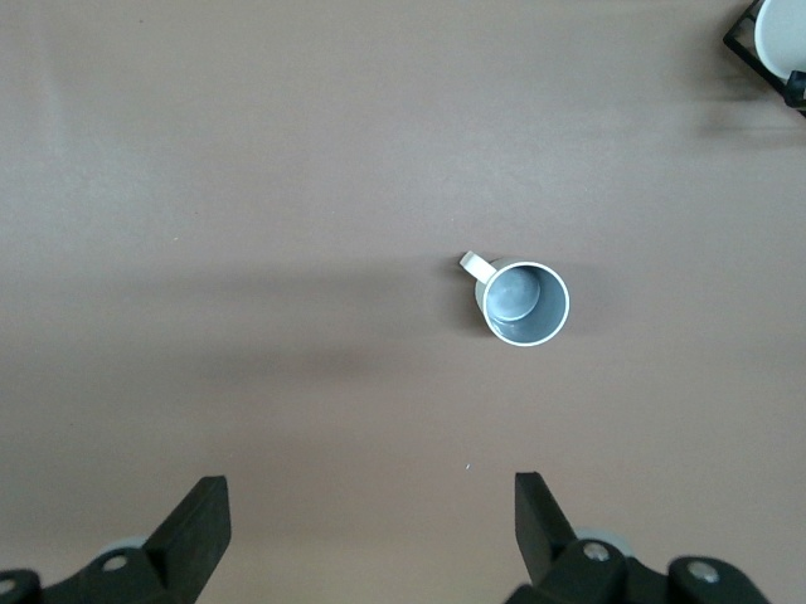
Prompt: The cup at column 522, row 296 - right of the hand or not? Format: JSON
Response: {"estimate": true}

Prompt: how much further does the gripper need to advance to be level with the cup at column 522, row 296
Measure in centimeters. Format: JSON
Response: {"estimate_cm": 38.7}

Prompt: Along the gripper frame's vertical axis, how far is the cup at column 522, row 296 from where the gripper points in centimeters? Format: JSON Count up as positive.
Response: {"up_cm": 2.4}

